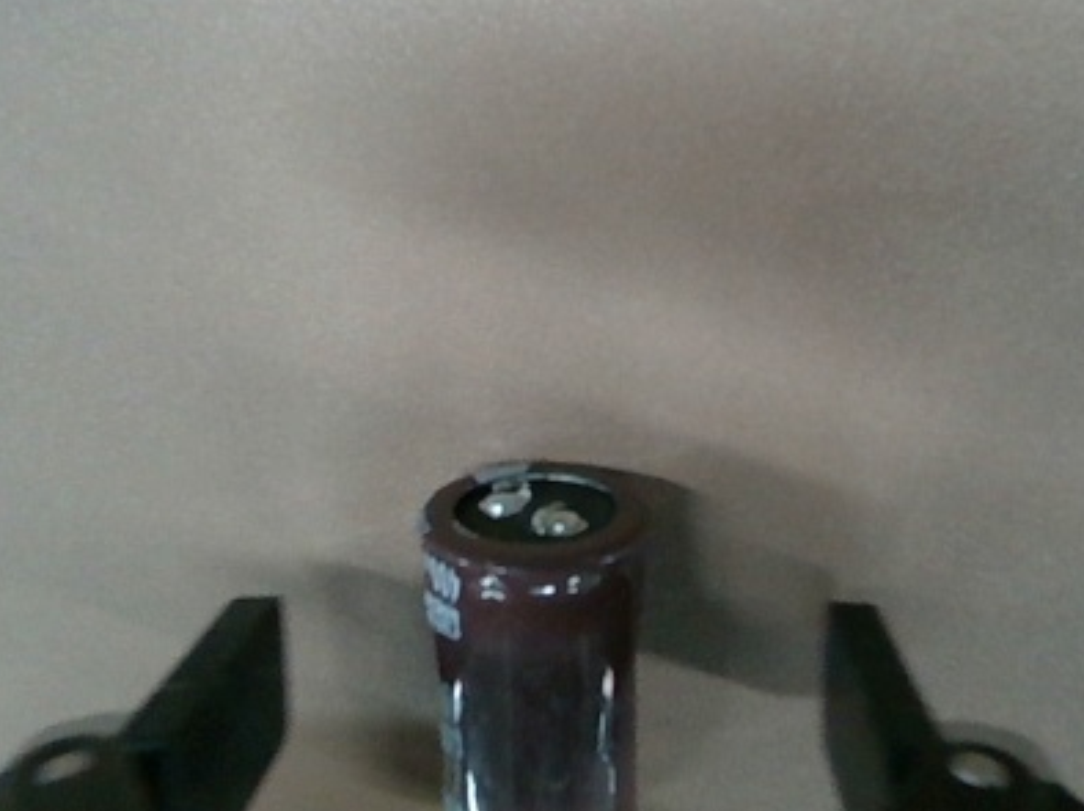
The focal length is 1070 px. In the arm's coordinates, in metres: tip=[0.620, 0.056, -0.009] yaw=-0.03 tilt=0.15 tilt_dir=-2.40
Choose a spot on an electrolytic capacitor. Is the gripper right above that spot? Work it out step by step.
Electrolytic capacitor: pixel (535, 696)
Where the gripper would land: (552, 672)
Error right in the picture ≈ 0.003 m
Error up in the picture ≈ 0.018 m, ignoring height (the point only appears below the landing spot because of the viewpoint)
Picture right, in the arm's axes = (cos(yaw), sin(yaw)) = (cos(-0.03), sin(-0.03)) = (1.000, -0.030)
Picture up, in the arm's axes = (-sin(yaw), cos(yaw)) = (0.030, 1.000)
Move = error right × picture right + error up × picture up = 0.003 × (1.000, -0.030) + 0.018 × (0.030, 1.000) = (0.004, 0.018) m
New position = tip + move = (0.620, 0.056) + (0.004, 0.018) = (0.624, 0.074) m
Length of the move = √(0.004² + 0.018²) = 0.018 m
Lined up (within 0.02 m)? 0.018 < 0.02, so yes
